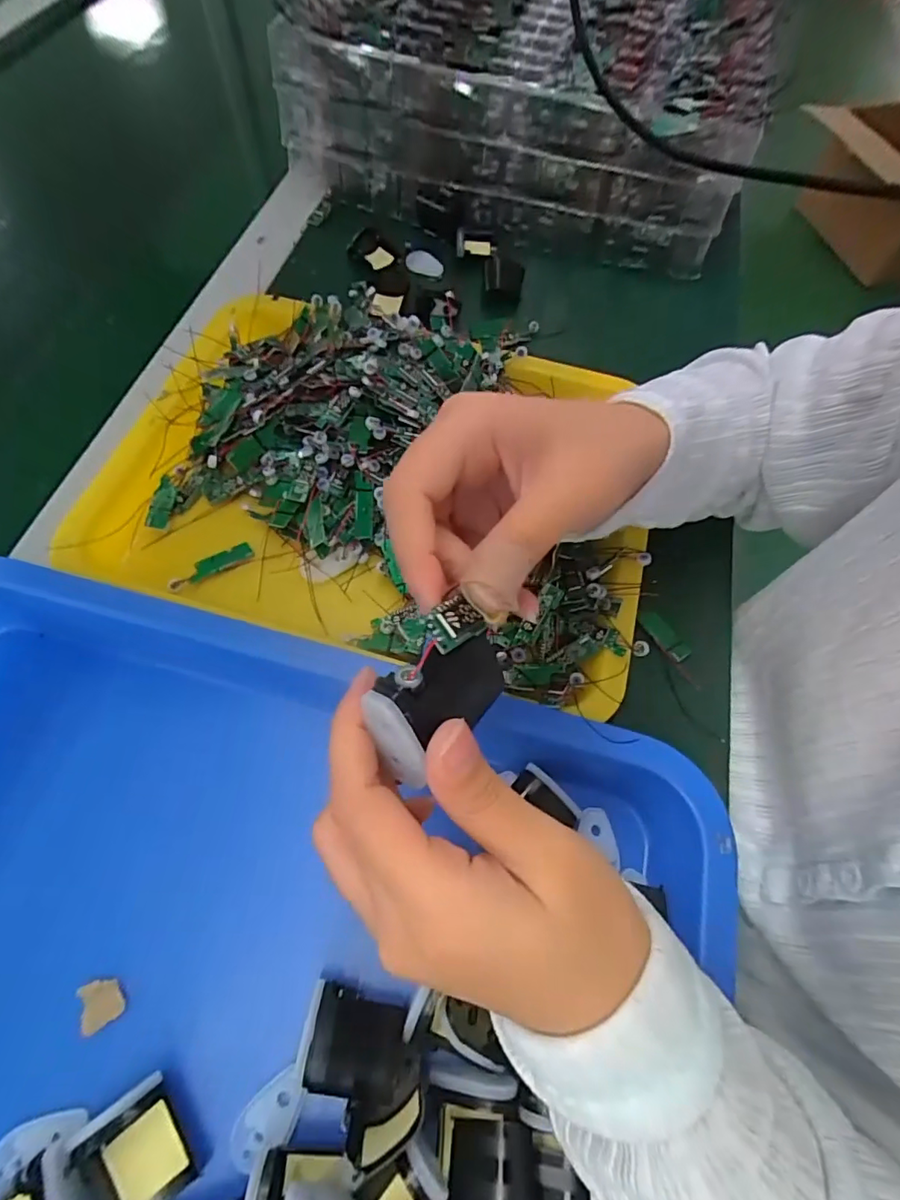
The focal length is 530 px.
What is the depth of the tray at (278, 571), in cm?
34.0
